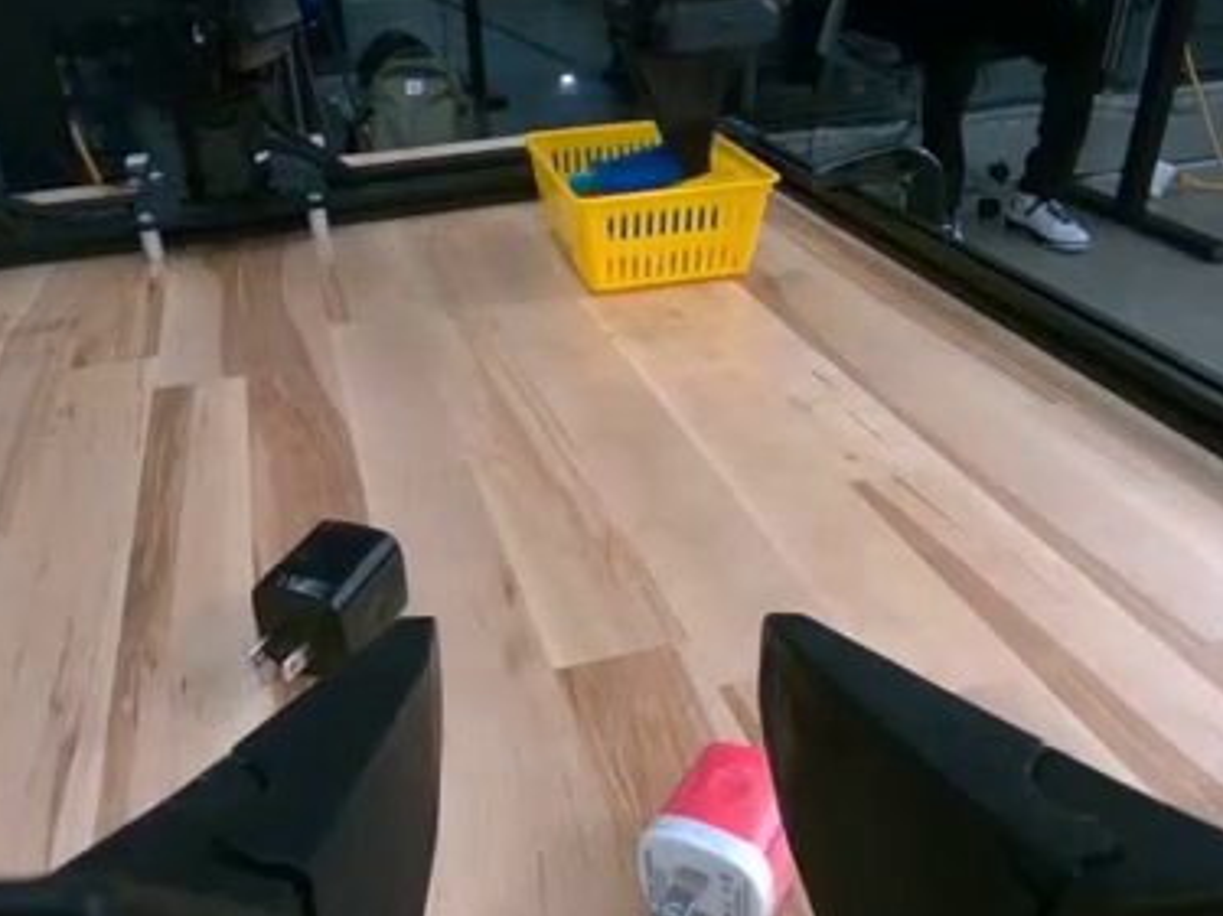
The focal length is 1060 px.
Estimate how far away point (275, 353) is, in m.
0.558
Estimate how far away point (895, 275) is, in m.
0.601
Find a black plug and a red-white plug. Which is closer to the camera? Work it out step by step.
Black plug: pixel (327, 598), depth ≈ 30.9 cm
Red-white plug: pixel (712, 849), depth ≈ 22.0 cm
Comparison: 22.0 < 30.9
Closer: red-white plug
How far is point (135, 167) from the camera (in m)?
0.745
